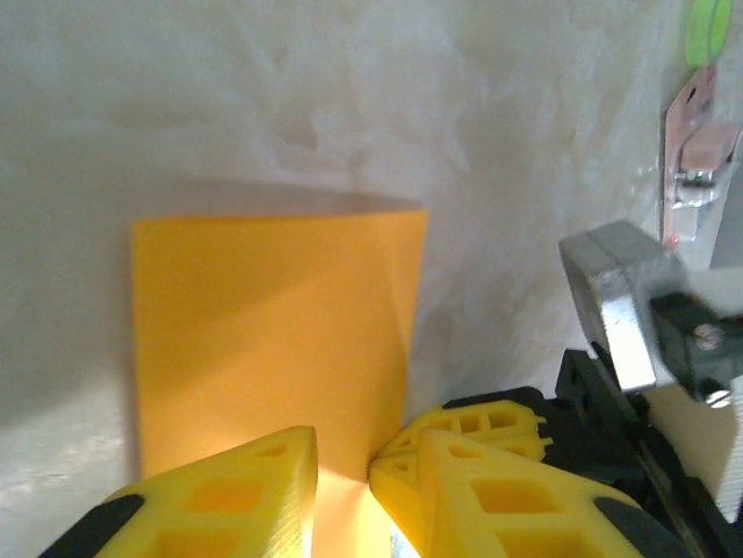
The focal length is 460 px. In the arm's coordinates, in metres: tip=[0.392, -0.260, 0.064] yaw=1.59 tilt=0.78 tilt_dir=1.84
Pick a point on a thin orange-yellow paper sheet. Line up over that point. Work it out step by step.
Thin orange-yellow paper sheet: at (274, 322)
Going straight down, the gripper lands at: (251, 373)
Offset right in the image ≈ 0.007 m
Offset up in the image ≈ 0.013 m
Image right, in the arm's axes = (cos(yaw), sin(yaw)) = (cos(1.59), sin(1.59)) = (-0.019, 1.000)
Image up, in the arm's axes = (-sin(yaw), cos(yaw)) = (-1.000, -0.019)
Move = offset right × image right + offset up × image up = 0.007 × (-0.019, 1.000) + 0.013 × (-1.000, -0.019) = (-0.013, 0.007) m
New position = tip + move = (0.392, -0.260) + (-0.013, 0.007) = (0.379, -0.253) m
Distance to move = √((-0.013)² + 0.007²) = 0.015 m
Lined up before the move (within 0.02 m)? 0.015 < 0.02, so yes
